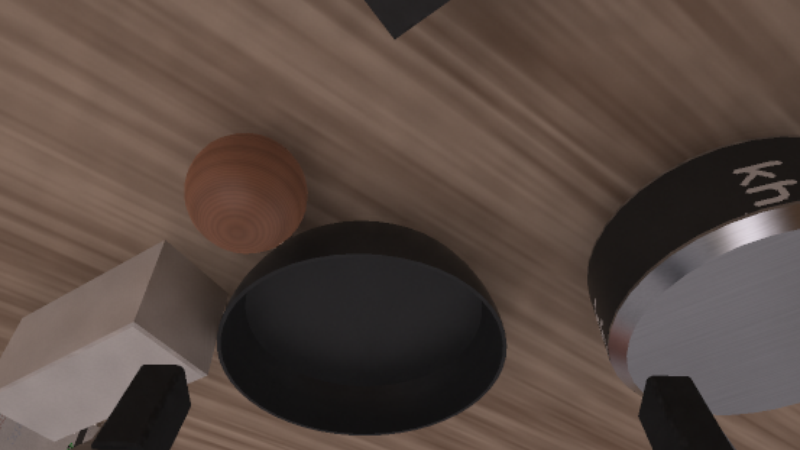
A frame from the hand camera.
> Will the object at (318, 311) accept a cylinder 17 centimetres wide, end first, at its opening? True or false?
false
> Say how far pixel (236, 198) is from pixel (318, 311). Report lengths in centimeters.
7
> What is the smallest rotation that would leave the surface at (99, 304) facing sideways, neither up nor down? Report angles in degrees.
0
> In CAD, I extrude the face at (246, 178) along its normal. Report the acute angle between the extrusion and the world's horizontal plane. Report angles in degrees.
38
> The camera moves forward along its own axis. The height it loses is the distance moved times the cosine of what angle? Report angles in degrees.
40
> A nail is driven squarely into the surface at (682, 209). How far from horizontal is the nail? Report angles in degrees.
0
